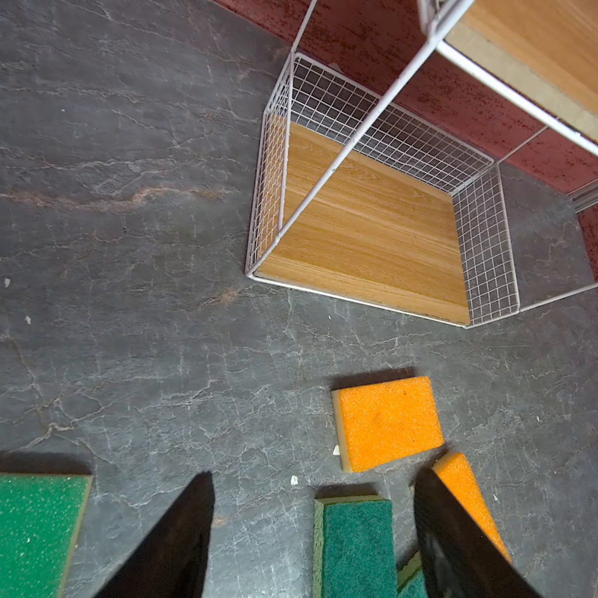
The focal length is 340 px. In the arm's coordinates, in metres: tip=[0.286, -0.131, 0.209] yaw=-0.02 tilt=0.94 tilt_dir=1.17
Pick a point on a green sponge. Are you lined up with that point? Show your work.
Green sponge: pixel (4, 522)
Where the gripper would land if lowered vertically: (192, 459)
Gap right in the image: about -0.102 m
Gap up in the image: about -0.027 m
Image right, in the arm's axes = (cos(yaw), sin(yaw)) = (cos(-0.02), sin(-0.02)) = (1.000, -0.020)
Image up, in the arm's axes = (-sin(yaw), cos(yaw)) = (0.020, 1.000)
Move = gap right * image right + gap up * image up = -0.102 * (1.000, -0.020) + (-0.027) * (0.020, 1.000) = (-0.103, -0.025) m
New position = tip + move = (0.286, -0.131) + (-0.103, -0.025) = (0.183, -0.156) m
Length of the move = sqrt((-0.103)^2 + (-0.025)^2) = 0.106 m
Lined up (within 0.02 m)? 0.106 >= 0.02, so no
